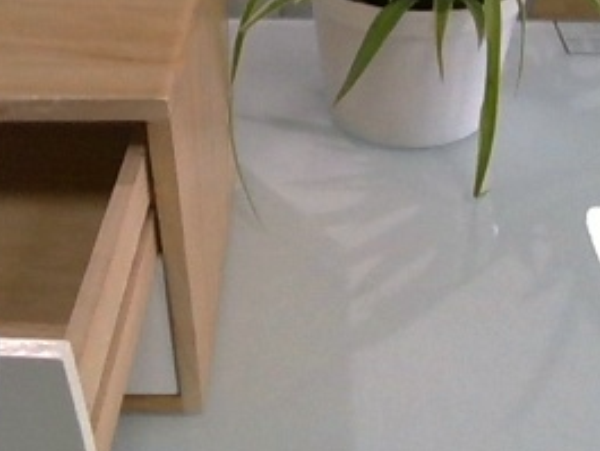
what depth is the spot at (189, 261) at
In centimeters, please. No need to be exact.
approx. 46 cm
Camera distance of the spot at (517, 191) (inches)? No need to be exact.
approx. 27 in
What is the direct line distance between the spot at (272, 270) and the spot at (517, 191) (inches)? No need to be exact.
approx. 8 in
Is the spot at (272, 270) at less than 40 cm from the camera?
no
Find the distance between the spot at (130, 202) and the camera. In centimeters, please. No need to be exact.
approx. 38 cm
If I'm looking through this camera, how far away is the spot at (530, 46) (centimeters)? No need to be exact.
approx. 89 cm
